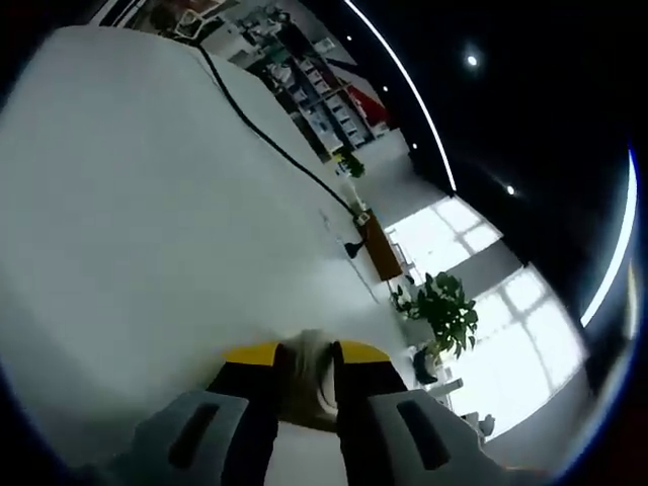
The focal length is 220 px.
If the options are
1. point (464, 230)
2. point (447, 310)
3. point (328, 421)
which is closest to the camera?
point (328, 421)

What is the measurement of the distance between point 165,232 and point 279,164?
26.9cm

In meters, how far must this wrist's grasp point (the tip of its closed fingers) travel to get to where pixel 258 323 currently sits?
0.035

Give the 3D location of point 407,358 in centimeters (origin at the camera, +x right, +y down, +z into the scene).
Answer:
(31.2, 39.0, 61.2)

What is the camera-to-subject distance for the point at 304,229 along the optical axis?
0.949ft

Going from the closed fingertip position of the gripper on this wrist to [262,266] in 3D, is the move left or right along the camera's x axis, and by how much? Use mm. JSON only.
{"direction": "left", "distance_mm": 39}

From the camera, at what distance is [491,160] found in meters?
2.413

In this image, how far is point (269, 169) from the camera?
0.277 meters

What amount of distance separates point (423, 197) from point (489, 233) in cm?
204.8

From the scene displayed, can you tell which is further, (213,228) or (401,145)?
(401,145)

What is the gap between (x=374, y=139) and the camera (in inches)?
202.68

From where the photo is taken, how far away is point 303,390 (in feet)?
0.288

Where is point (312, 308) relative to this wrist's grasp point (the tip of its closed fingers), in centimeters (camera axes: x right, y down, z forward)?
(-0.2, 1.1, 7.9)

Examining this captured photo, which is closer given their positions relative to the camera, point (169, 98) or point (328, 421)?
point (328, 421)

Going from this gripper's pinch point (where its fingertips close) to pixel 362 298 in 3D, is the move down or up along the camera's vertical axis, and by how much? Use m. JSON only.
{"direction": "down", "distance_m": 0.054}

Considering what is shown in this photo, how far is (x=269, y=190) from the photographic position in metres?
0.243

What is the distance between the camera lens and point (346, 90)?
449.0 centimetres

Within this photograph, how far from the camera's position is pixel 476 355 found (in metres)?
1.733

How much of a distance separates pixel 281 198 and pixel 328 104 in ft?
18.671

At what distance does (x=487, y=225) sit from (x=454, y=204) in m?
1.077

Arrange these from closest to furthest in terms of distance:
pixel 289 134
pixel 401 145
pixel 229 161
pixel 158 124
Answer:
1. pixel 158 124
2. pixel 229 161
3. pixel 289 134
4. pixel 401 145

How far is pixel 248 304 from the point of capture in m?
0.128

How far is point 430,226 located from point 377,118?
323.9 cm

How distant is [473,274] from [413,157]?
411.5 cm

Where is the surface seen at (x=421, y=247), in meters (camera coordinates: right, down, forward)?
(1.957, 0.048, 3.655)

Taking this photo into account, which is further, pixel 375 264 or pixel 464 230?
pixel 464 230

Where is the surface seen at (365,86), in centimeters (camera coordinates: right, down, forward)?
(127.9, -418.4, 442.3)
